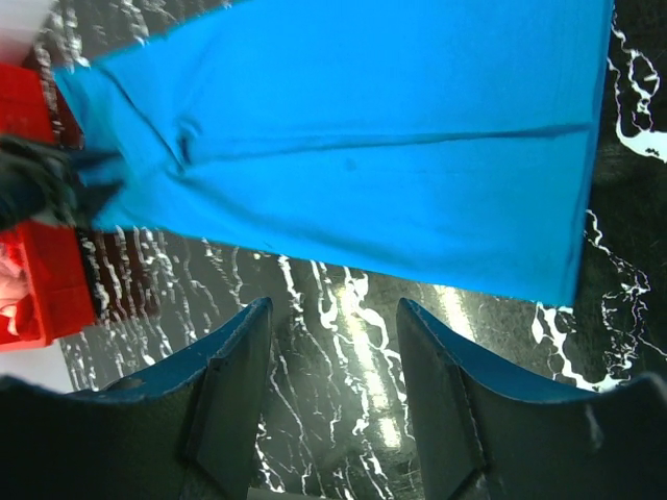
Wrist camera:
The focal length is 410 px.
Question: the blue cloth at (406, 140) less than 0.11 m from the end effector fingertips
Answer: no

